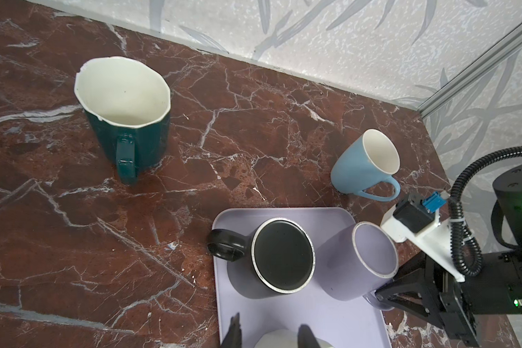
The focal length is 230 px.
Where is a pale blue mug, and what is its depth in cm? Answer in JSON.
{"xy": [363, 161], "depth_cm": 38.7}
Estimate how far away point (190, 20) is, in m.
0.446
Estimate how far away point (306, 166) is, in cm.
46.0
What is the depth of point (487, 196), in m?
0.653
